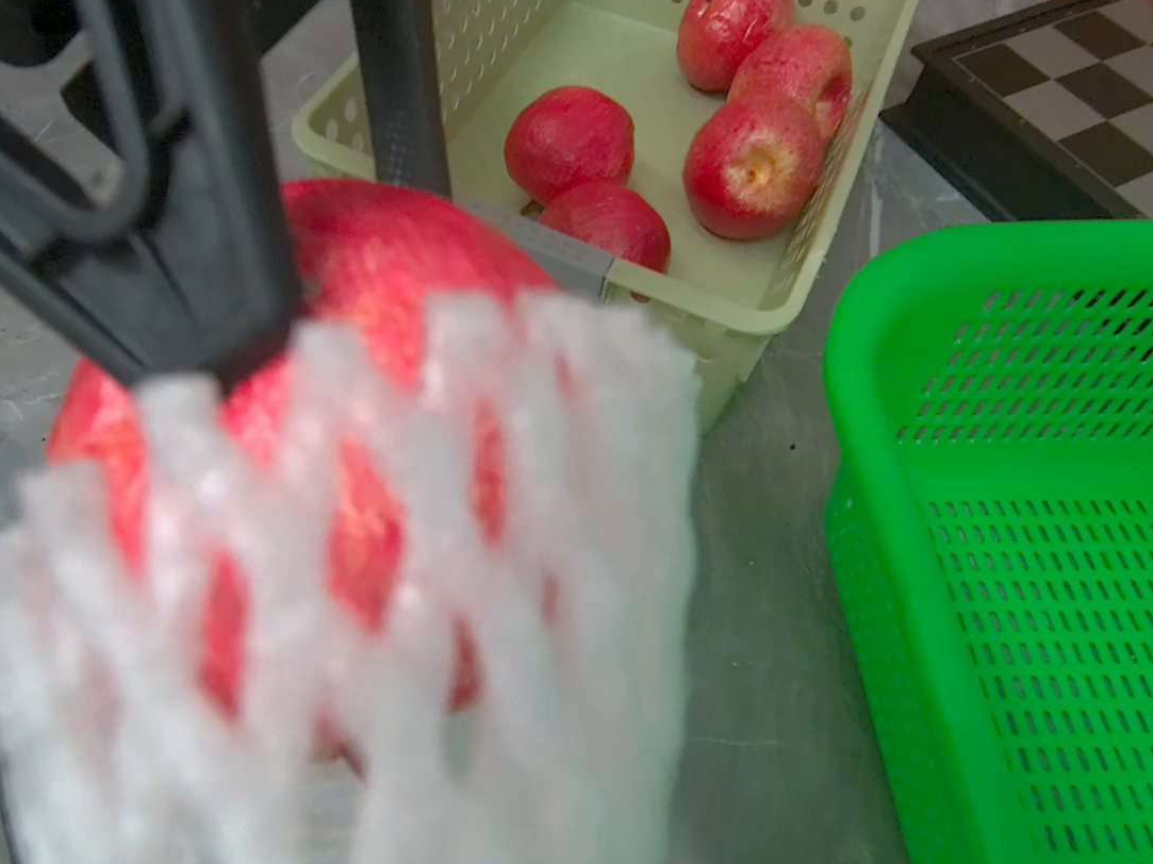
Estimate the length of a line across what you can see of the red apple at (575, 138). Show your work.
Actual size ≈ 6.3 cm
Edges: (504, 158), (633, 123)
Size in pixels = √((633 − 504)² + (158 − 123)²) = 134 px
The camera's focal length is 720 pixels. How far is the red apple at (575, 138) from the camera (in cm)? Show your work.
Depth = focal length × actual size / size in pixels = 720 × 6.3 / 134 = 33.9 cm
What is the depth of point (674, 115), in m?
0.424
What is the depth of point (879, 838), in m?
0.247
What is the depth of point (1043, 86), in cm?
38.0
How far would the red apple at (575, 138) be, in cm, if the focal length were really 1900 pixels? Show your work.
Depth = focal length × actual size / size in pixels = 1900 × 6.3 / 134 = 89.3 cm
